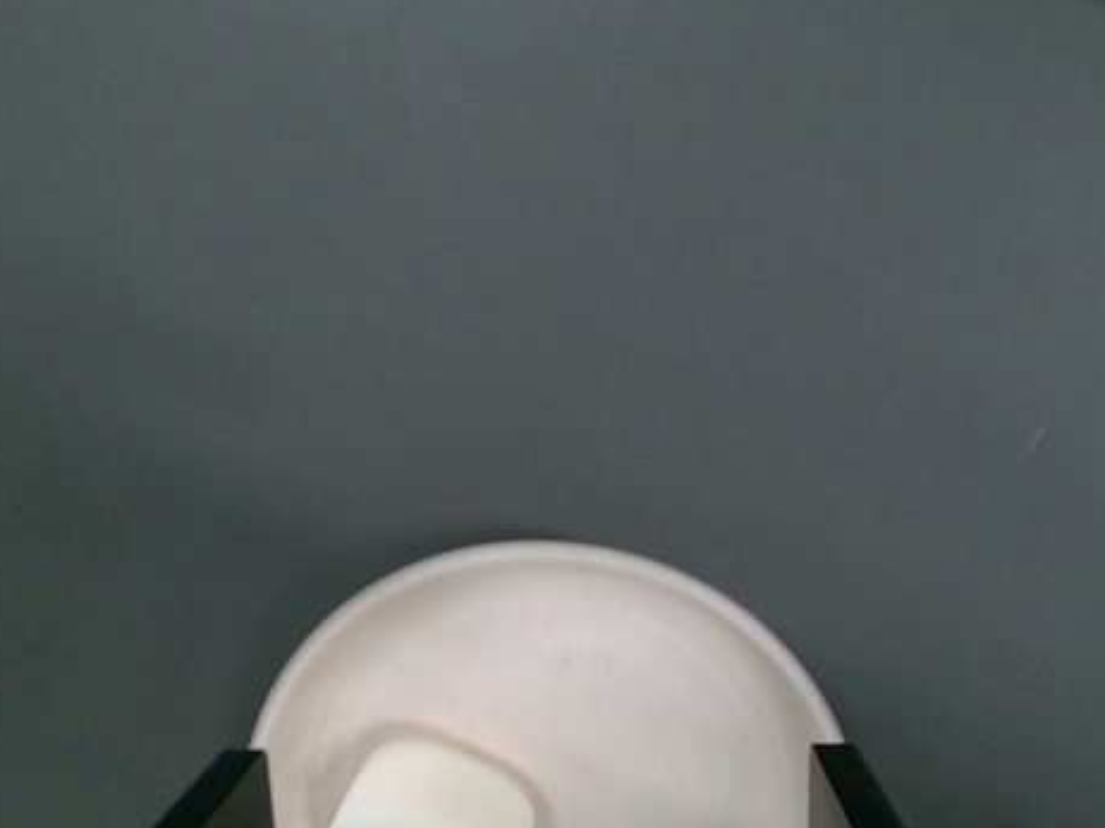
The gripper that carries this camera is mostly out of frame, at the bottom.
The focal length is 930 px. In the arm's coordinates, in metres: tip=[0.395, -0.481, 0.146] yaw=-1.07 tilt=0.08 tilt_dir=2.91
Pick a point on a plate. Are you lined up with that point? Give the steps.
Plate: pixel (644, 664)
Spot straight below the gripper: (594, 585)
Gap right in the picture ≈ 0.016 m
Gap up in the picture ≈ -0.028 m
Picture right, in the arm's axes = (cos(yaw), sin(yaw)) = (cos(-1.07), sin(-1.07)) = (0.480, -0.877)
Picture up, in the arm's axes = (-sin(yaw), cos(yaw)) = (0.877, 0.480)
Move = gap right × picture right + gap up × picture up = 0.016 × (0.480, -0.877) + (-0.028) × (0.877, 0.480) = (-0.017, -0.027) m
Goal = tip + move = (0.395, -0.481) + (-0.017, -0.027) = (0.378, -0.508) m
Distance to move = √((-0.017)² + (-0.027)²) = 0.032 m
Lined up (within 0.02 m)? 0.032 ≥ 0.02, so no
